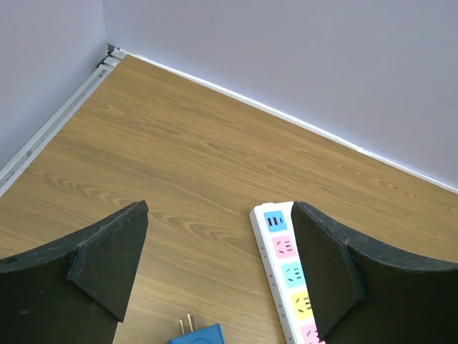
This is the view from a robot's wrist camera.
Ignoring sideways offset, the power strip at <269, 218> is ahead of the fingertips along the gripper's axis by 14.6 centimeters.
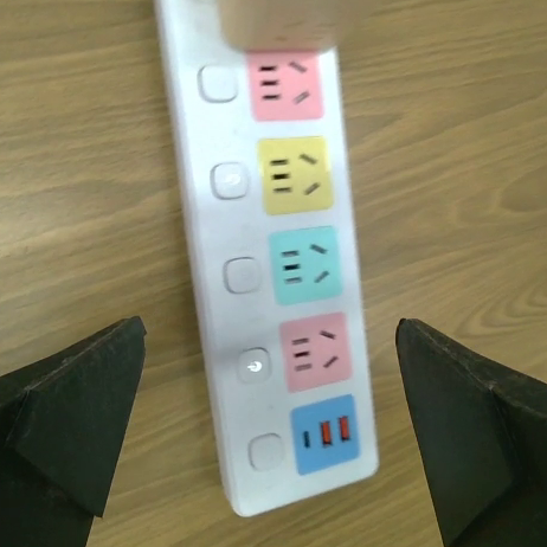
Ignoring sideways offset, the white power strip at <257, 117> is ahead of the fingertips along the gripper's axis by 10.3 centimeters.
